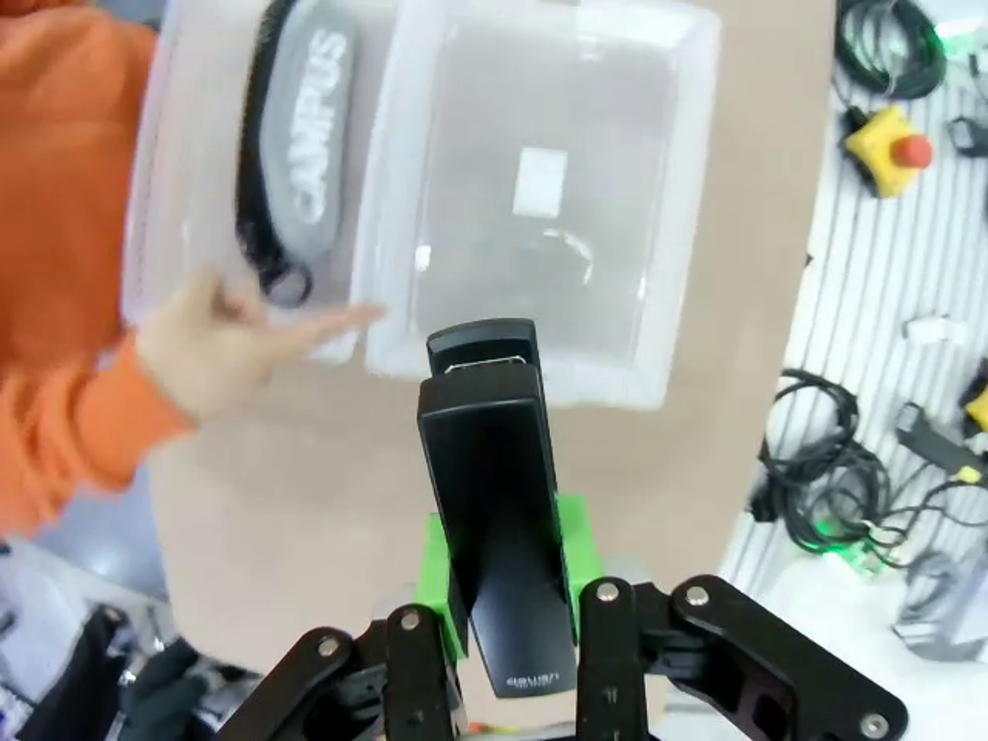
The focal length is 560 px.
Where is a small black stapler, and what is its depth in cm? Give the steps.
Pixel: (491, 511)
Endpoints: (440, 518), (556, 501)
Span in the image = √((556 − 440)² + (518 − 501)²) = 117 px
Real span ≈ 2.6 cm
Distance from the camera = focal length × real span / span in the image = 560 × 2.6 / 117 = 12.4 cm
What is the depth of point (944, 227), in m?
0.511
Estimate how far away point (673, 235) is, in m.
0.384
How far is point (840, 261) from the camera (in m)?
0.542
